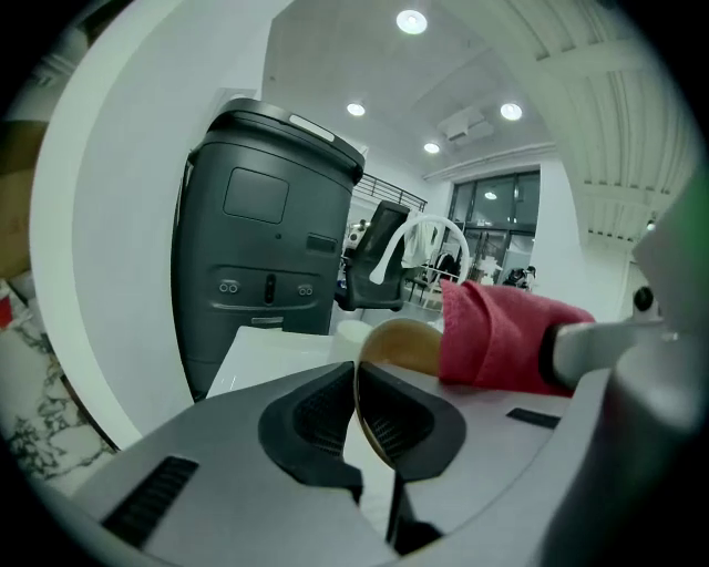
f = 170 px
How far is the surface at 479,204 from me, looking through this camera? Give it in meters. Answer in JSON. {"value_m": 4.978}
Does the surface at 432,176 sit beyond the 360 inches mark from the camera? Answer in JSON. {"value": false}
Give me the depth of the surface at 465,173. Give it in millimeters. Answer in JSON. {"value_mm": 4789}
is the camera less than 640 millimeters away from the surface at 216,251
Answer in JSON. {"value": true}
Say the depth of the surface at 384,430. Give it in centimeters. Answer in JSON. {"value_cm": 7.7}
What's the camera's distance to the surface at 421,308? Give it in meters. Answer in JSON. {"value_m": 3.432}
